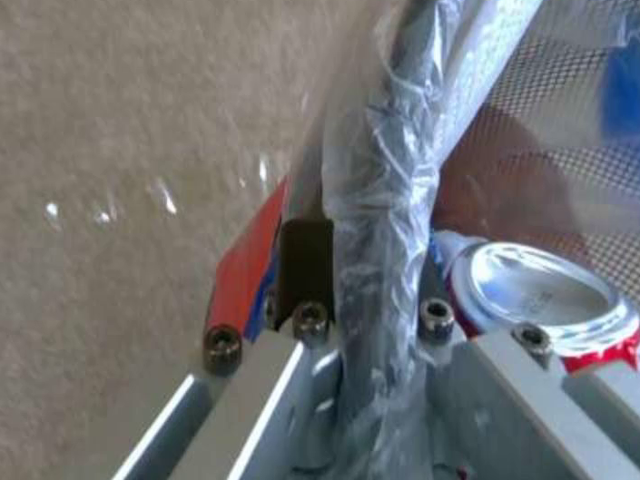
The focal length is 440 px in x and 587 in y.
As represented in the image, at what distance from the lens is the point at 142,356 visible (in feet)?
1.26

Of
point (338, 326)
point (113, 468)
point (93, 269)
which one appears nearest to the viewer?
point (113, 468)

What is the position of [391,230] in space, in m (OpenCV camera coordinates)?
(0.018, -0.002, 0.111)

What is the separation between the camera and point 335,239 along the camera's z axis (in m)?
0.12

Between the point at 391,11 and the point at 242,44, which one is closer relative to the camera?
the point at 391,11

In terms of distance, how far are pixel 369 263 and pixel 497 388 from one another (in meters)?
0.04

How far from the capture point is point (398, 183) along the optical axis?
11.6 cm

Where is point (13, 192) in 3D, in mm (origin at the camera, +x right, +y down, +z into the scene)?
(-265, -30, 368)

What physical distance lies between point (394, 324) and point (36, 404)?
1.124 ft

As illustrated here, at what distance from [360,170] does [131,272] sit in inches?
13.19

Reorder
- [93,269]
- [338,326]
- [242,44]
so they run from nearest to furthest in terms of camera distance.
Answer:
[338,326] → [93,269] → [242,44]

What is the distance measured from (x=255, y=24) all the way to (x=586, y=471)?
1.793 feet

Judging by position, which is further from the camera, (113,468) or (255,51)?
(255,51)

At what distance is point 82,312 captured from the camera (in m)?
0.37

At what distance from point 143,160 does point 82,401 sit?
6.93 inches

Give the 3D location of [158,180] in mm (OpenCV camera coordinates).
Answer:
(-161, -45, 433)

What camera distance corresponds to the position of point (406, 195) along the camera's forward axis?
0.378 feet

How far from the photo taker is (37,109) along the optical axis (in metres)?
0.39

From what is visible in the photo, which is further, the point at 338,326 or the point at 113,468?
the point at 338,326

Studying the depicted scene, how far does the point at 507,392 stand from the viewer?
8.1 cm

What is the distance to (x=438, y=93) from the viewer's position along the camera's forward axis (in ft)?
0.39

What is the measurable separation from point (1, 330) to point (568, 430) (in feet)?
1.30

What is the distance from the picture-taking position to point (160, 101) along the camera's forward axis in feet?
1.49
